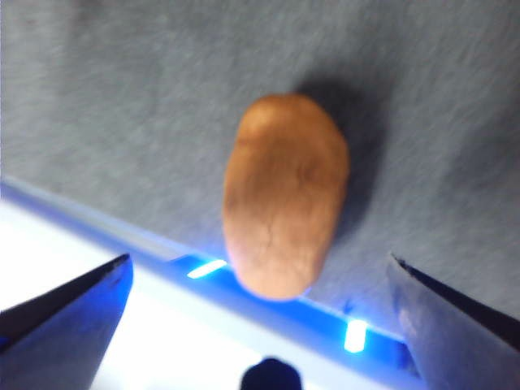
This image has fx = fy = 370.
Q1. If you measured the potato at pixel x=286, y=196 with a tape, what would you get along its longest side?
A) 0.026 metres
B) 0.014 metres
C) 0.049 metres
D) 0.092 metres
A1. D

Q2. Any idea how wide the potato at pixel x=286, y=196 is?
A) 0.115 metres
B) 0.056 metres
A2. B

